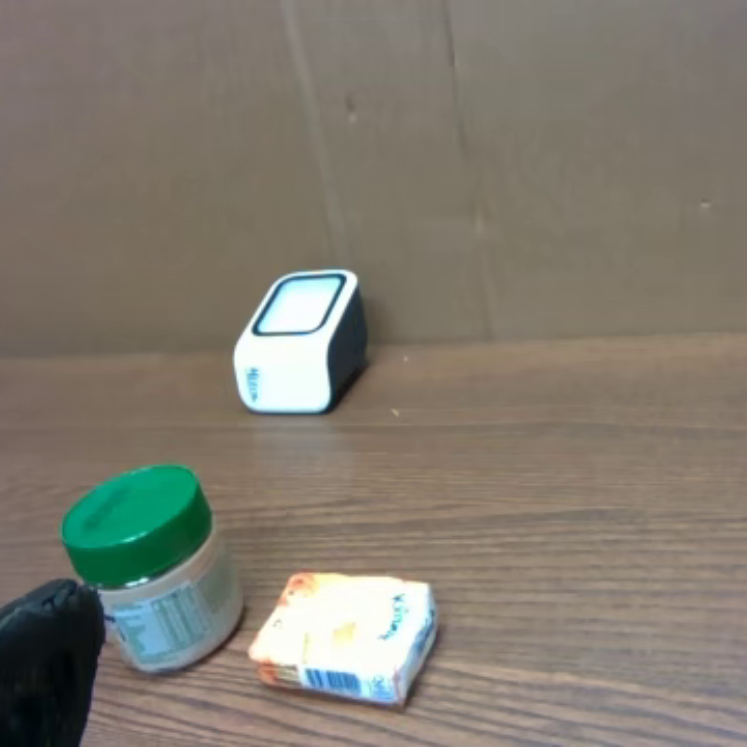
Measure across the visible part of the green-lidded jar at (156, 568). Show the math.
Real size ≈ 10.1 cm
Edge pixels: (113, 478), (200, 657)
Size in pixels = √((200 − 113)² + (657 − 478)²) = 199 px
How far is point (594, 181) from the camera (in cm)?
57.0
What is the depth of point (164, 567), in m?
0.313
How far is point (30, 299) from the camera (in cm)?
84.1
